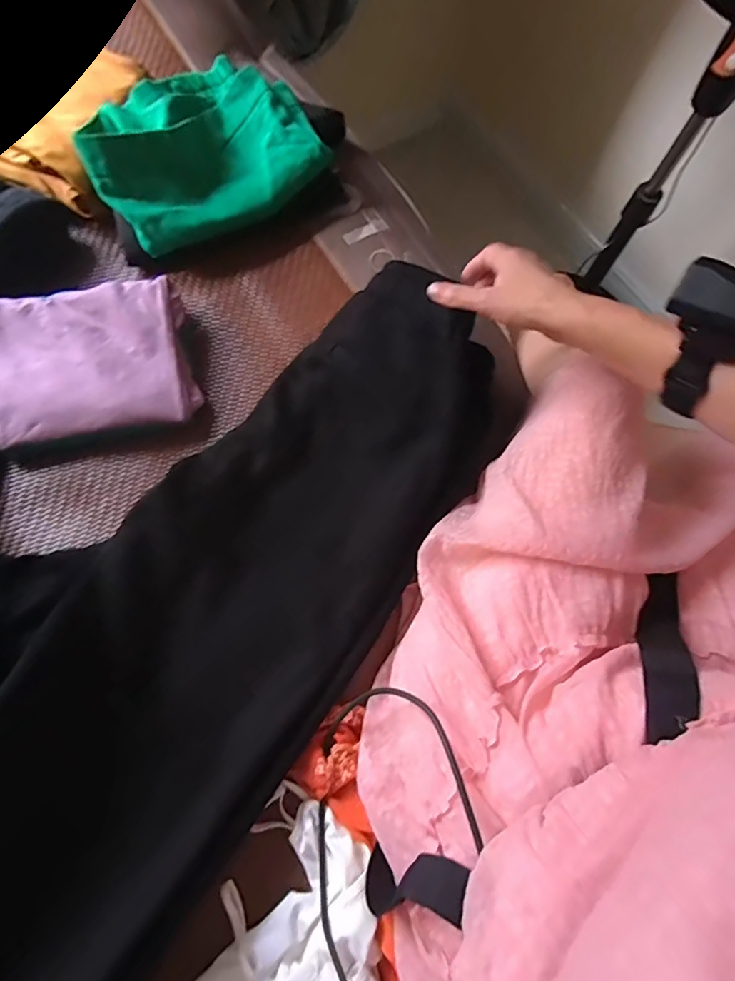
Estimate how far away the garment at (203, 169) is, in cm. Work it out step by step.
Edges: (108, 207), (293, 92)
Physical size ≈ 25.0 cm
Size in the image = √((293 - 108)² + (207 - 92)²) = 218 px
Focal length ≈ 480 px
Depth = focal length · physical size / size in the image = 480 · 25.0 / 218 = 55.0 cm
